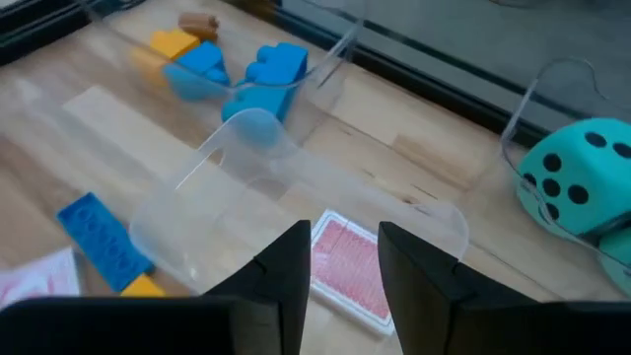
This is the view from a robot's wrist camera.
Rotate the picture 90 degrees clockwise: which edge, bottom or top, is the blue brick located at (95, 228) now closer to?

Top

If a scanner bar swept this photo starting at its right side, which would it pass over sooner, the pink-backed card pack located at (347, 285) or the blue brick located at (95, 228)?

The pink-backed card pack

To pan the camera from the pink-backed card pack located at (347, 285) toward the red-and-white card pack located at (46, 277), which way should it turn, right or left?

Left

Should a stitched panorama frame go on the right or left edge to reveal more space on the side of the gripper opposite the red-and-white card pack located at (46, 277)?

Right

